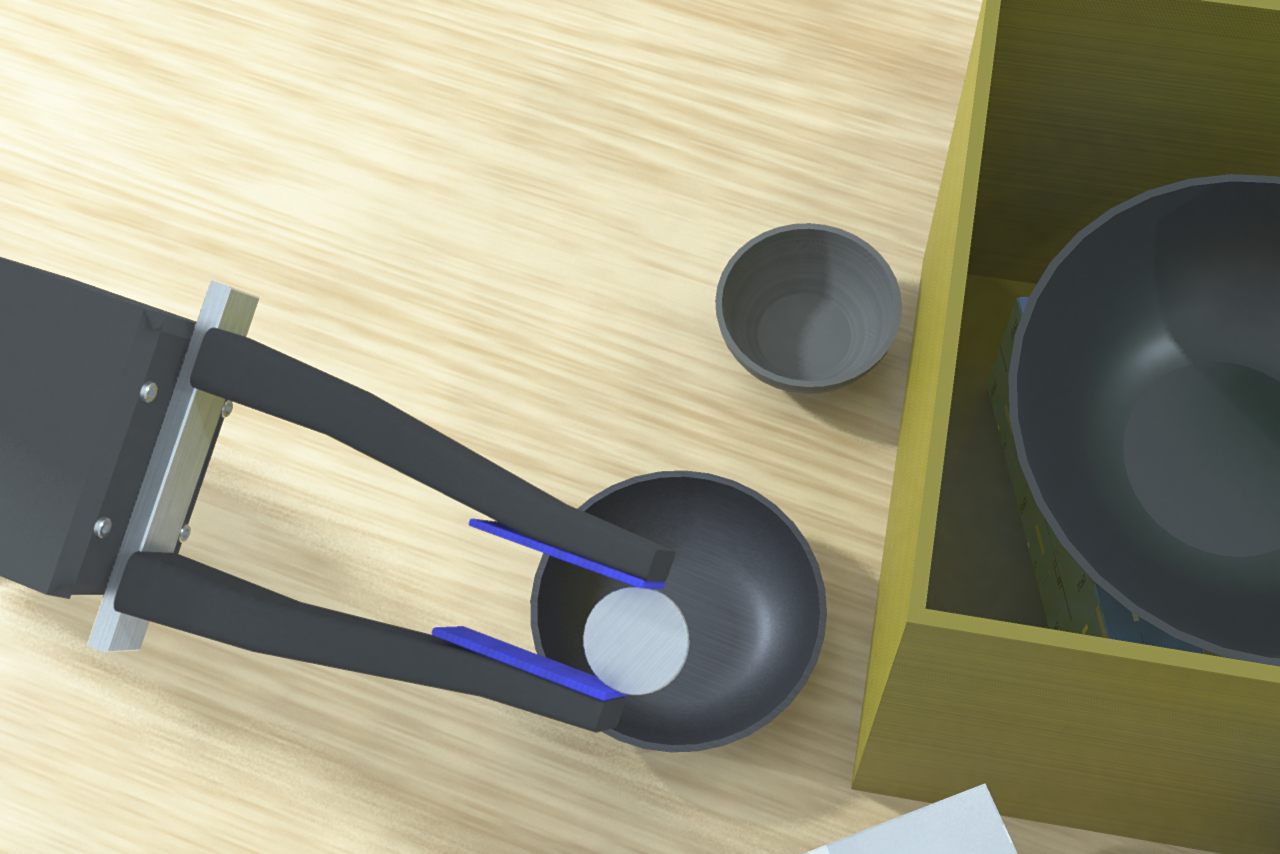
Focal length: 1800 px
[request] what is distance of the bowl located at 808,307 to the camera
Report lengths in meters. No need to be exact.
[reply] It's 0.85 m away.
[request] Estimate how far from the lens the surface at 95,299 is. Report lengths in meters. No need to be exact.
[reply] Estimated at 0.43 m.
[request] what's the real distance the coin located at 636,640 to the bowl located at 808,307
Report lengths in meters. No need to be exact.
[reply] Best guess: 0.46 m.
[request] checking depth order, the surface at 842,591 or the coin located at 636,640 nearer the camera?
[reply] The coin located at 636,640 is closest.
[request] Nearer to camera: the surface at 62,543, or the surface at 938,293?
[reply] The surface at 62,543, it seems.
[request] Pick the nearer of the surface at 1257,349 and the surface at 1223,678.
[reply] The surface at 1223,678.
